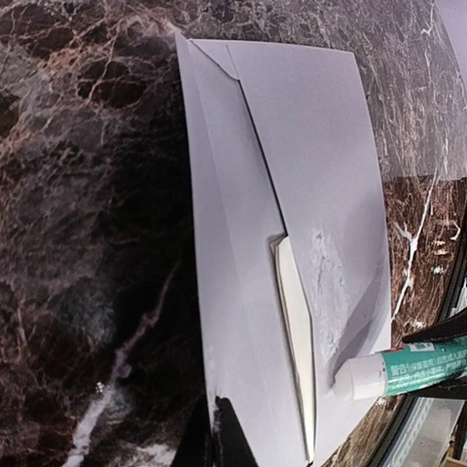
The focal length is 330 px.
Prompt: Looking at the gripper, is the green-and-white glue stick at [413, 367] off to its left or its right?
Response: right

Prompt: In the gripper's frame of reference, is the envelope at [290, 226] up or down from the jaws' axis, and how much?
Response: up 3.8 centimeters

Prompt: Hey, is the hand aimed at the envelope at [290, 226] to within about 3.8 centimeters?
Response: no

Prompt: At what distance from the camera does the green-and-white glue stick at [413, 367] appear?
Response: 12.3 centimeters

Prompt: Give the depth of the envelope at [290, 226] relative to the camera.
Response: 12.7 centimeters

